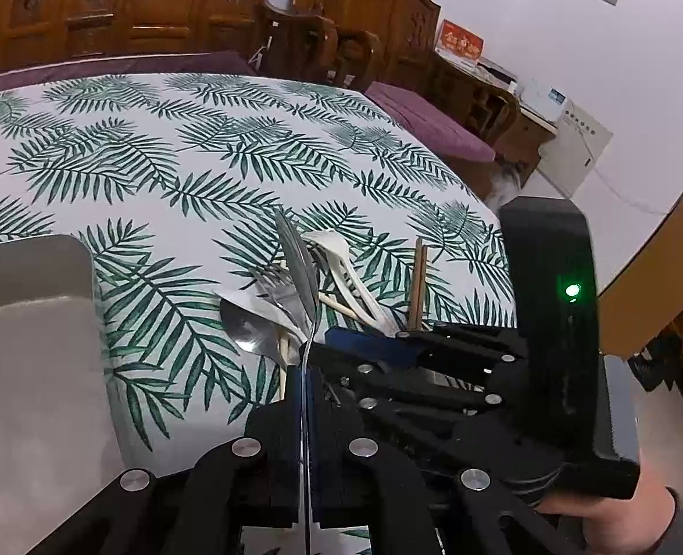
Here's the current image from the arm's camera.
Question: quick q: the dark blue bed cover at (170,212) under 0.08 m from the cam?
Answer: No dark blue bed cover in view, so I can't say.

Question: Give me the depth of the grey tray at (9,358). In meters, please. A rough figure will do. Tell me briefly.
Answer: Its depth is about 0.14 m.

Question: Distance from camera: which is greater, the surface at (70,411) or the surface at (183,240)? Tell me briefly.
Answer: The surface at (183,240) is further.

